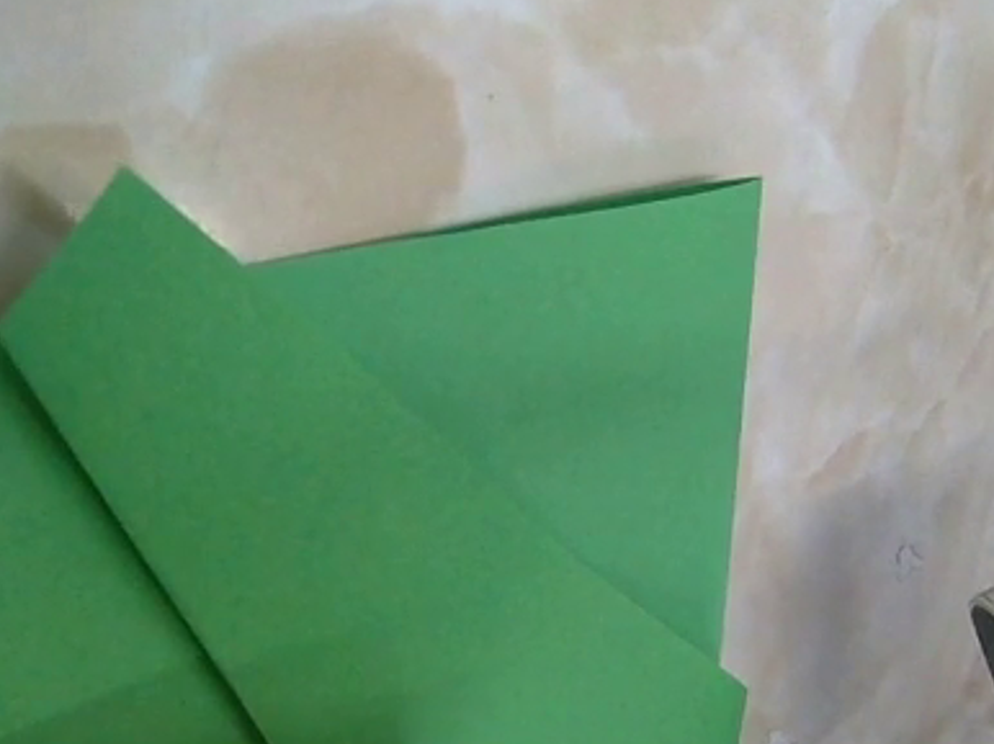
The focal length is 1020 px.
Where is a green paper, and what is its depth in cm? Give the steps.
Location: (397, 621)
Opposite edges: (250, 715), (467, 460)
Apparent size = sqrt((467 - 250)^2 + (715 - 460)^2) = 335 px
Real size ≈ 2.8 cm
Depth = focal length * real size / apparent size = 1020 * 2.8 / 335 = 8.5 cm
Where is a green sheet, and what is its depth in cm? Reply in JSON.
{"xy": [42, 734], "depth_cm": 6.8}
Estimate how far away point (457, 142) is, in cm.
8.4
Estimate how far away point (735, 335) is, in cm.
12.1
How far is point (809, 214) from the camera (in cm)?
13.3
